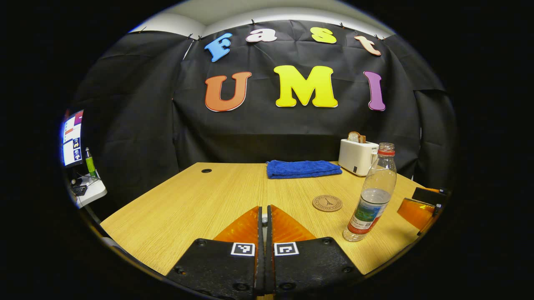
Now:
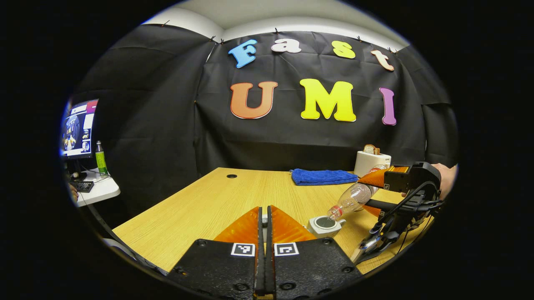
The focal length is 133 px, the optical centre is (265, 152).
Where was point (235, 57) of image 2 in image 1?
[211, 52]
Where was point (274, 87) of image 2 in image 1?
[248, 77]
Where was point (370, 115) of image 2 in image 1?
[354, 100]
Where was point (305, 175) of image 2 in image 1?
[280, 167]
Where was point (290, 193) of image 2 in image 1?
[260, 187]
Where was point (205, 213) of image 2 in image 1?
[171, 208]
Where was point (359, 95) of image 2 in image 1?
[341, 79]
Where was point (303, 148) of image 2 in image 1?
[279, 139]
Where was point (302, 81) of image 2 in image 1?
[276, 69]
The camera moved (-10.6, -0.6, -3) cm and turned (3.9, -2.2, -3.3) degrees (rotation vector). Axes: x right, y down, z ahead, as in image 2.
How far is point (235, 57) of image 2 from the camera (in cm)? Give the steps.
Match in image 1: (211, 52)
Lens distortion: too large to triangulate
Estimated depth: about 77.4 cm
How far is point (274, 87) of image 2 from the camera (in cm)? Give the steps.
Match in image 1: (248, 77)
Lens distortion: too large to triangulate
Estimated depth: about 74.3 cm
